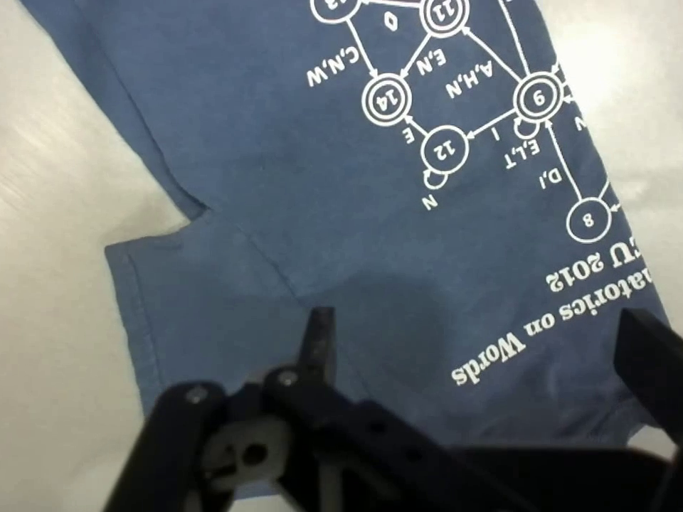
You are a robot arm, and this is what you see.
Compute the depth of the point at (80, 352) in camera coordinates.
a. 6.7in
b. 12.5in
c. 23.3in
b.
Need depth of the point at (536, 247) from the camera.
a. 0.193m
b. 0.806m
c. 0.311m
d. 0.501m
c.
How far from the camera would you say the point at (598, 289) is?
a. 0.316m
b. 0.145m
a.
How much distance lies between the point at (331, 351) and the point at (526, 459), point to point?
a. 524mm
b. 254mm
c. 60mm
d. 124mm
c.
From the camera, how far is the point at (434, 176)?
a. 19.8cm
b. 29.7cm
b.
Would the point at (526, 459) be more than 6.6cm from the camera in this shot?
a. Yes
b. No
a.
